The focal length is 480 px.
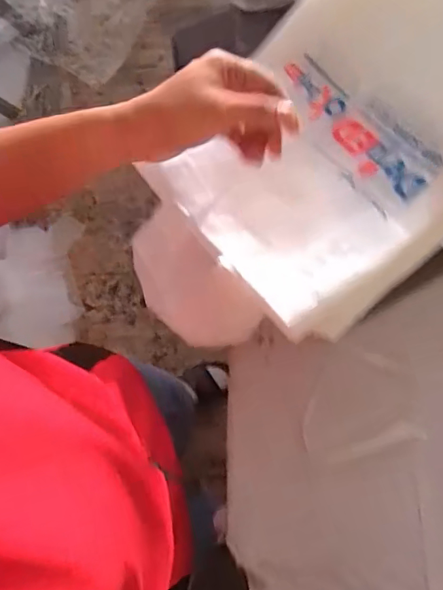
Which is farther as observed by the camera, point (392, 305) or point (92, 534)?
point (392, 305)

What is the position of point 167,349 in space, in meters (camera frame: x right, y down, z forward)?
(-0.161, 0.166, 1.419)

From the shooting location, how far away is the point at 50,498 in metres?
0.262

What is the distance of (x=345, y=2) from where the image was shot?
54.9cm

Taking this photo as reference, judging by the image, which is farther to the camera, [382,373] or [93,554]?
[382,373]

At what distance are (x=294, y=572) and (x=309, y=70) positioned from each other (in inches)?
23.99

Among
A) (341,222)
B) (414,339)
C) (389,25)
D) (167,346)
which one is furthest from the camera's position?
(167,346)

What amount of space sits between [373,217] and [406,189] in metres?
0.052

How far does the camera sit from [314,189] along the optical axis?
20.35 inches

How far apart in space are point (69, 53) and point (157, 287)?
139.6 centimetres

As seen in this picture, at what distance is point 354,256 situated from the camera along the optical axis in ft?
1.544

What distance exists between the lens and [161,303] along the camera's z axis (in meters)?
0.604

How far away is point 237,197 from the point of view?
0.537 m

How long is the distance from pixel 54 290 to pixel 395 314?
115.0cm

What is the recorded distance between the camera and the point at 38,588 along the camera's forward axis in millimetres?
241

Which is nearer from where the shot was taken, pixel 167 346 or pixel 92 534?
pixel 92 534

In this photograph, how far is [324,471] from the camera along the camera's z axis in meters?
0.599

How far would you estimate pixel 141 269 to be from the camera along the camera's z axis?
607 millimetres

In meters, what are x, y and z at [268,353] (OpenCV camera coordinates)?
(0.062, 0.078, 0.627)

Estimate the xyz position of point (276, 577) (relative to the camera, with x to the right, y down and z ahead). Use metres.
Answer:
(0.068, 0.347, 0.575)

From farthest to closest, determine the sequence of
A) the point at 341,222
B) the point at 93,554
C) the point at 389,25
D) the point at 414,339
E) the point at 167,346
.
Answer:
the point at 167,346, the point at 414,339, the point at 389,25, the point at 341,222, the point at 93,554

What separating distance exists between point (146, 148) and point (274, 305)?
18.6cm

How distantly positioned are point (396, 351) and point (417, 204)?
207 millimetres
